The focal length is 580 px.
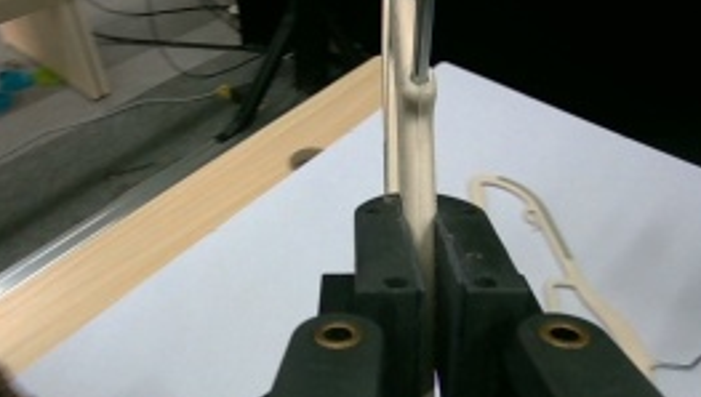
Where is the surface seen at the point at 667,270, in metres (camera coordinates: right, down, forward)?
(0.289, 0.066, 0.516)

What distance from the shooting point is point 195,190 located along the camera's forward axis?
0.623 meters

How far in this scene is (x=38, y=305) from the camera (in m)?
0.515

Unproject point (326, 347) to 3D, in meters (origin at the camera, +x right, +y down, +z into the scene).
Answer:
(-0.003, 0.018, 0.069)

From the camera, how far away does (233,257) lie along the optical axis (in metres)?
0.528

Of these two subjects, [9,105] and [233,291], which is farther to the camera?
[9,105]

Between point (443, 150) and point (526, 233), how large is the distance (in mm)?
138

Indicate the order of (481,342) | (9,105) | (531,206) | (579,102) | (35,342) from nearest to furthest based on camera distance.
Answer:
(481,342) → (35,342) → (531,206) → (579,102) → (9,105)

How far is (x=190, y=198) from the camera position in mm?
613

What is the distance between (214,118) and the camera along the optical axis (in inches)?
71.18

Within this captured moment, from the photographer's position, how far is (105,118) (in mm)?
1801

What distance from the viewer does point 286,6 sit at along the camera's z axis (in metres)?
1.681

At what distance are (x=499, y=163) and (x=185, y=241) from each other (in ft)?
1.103

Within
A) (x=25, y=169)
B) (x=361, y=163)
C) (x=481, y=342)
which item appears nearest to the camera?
(x=481, y=342)

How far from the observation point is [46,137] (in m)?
1.734

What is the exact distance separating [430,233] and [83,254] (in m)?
0.527

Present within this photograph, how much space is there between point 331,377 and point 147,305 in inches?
18.25

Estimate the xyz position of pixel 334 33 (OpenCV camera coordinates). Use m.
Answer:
(-0.045, -0.480, 1.686)

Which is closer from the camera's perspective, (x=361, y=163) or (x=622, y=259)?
(x=622, y=259)

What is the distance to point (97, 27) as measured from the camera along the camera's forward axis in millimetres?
2198

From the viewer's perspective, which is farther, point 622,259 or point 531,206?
point 531,206

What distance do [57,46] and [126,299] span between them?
1.626 m

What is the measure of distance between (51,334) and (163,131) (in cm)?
134.5
